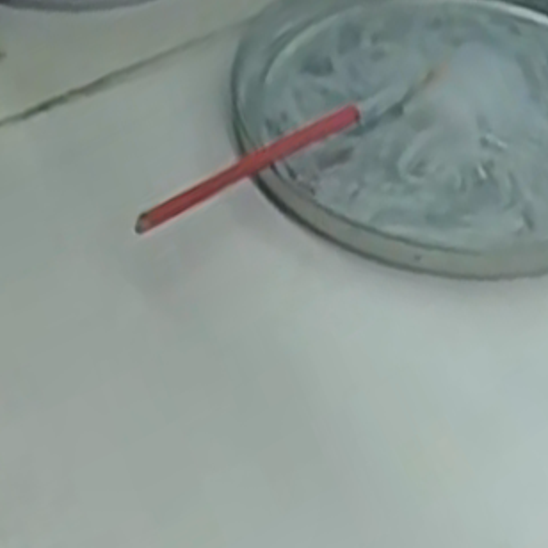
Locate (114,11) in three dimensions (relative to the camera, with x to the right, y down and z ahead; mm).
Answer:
(-52, -85, 408)

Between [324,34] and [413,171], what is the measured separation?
67 millimetres

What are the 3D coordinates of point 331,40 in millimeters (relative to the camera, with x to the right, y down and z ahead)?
(18, -75, 408)

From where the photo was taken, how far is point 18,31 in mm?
395

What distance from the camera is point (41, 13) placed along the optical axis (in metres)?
0.40

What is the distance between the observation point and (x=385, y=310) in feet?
1.06

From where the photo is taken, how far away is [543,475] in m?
0.29

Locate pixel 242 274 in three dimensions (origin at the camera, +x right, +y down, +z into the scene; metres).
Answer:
(-0.008, 0.000, 0.325)

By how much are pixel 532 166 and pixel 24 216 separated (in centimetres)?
14.7

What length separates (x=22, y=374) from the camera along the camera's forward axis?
0.31m

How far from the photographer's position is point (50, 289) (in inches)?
12.70

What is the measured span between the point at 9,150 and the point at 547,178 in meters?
0.15

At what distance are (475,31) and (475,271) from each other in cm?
10.7

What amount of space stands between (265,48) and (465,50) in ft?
0.21

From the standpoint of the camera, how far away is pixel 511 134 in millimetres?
380

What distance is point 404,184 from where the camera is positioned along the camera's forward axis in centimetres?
36.4

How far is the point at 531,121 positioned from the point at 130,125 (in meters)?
0.12

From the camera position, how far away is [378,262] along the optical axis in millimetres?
336
